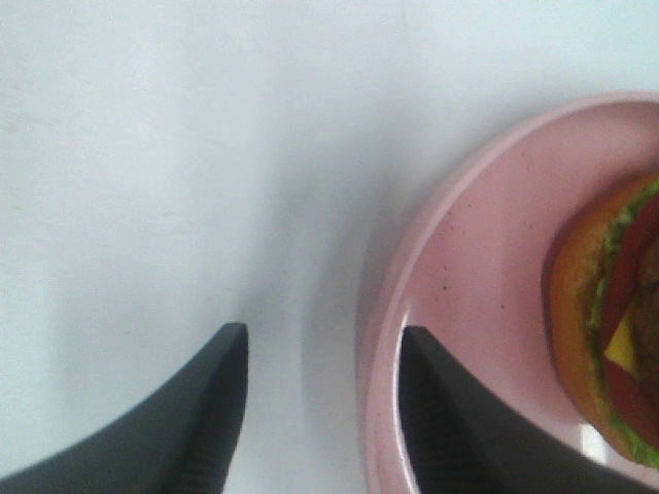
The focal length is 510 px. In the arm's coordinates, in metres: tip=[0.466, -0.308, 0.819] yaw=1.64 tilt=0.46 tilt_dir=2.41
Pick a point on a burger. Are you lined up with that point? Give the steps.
Burger: at (604, 268)
Going straight down, the gripper lands at: (283, 338)
Error right in the picture ~ 0.098 m
Error up in the picture ~ 0.024 m
Picture right, in the arm's axes = (cos(yaw), sin(yaw)) = (cos(1.64), sin(1.64)) = (-0.069, 0.998)
Picture up, in the arm's axes = (-sin(yaw), cos(yaw)) = (-0.998, -0.069)
Move = error right * picture right + error up * picture up = 0.098 * (-0.069, 0.998) + 0.024 * (-0.998, -0.069) = (-0.031, 0.096) m
Goal = tip + move = (0.466, -0.308) + (-0.031, 0.096) = (0.435, -0.212) m
Distance to move = sqrt((-0.031)**2 + 0.096**2) = 0.101 m
Lined up (within 0.02 m)? 0.101 >= 0.02, so no
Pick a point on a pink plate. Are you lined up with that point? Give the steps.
Pink plate: at (463, 278)
Going straight down, the gripper lands at: (283, 338)
Error right in the picture ~ 0.059 m
Error up in the picture ~ 0.020 m
Picture right, in the arm's axes = (cos(yaw), sin(yaw)) = (cos(1.64), sin(1.64)) = (-0.069, 0.998)
Picture up, in the arm's axes = (-sin(yaw), cos(yaw)) = (-0.998, -0.069)
Move = error right * picture right + error up * picture up = 0.059 * (-0.069, 0.998) + 0.020 * (-0.998, -0.069) = (-0.024, 0.058) m
Goal = tip + move = (0.466, -0.308) + (-0.024, 0.058) = (0.442, -0.250) m
Distance to move = sqrt((-0.024)**2 + 0.058**2) = 0.063 m
Lined up (within 0.02 m)? 0.063 >= 0.02, so no
